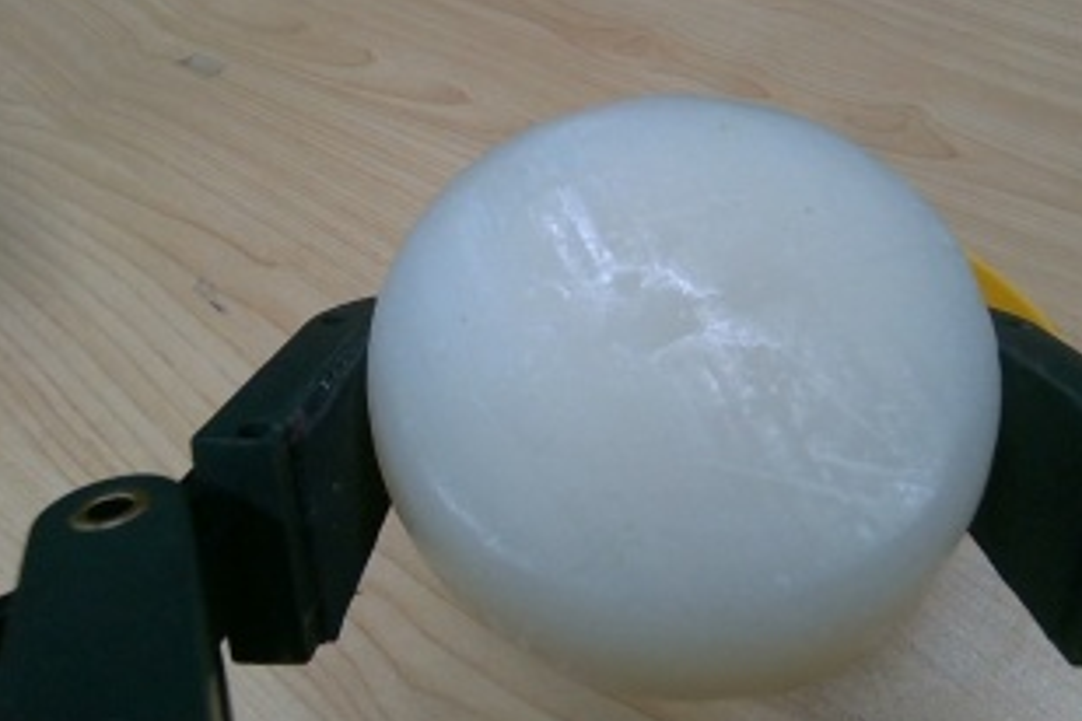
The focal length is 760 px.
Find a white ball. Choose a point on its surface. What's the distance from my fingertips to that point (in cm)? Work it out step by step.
Where the fingertips would meet: pixel (657, 376), depth ≈ 11.2 cm
White ball: pixel (684, 386), depth ≈ 7.2 cm
Forward = object depth - fingertip depth = 7.2 - 11.2 = -4.0 cm
Right of the fingertips ≈ -0.1 cm
Down from the fingertips ≈ -0.2 cm
Total distance = √(forward² + right² + down²) = √((-4.0)² + (-0.1)² + (-0.2)²) = 4.0 cm
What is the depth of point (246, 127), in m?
0.287
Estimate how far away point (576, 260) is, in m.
0.077
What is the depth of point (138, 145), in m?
0.286
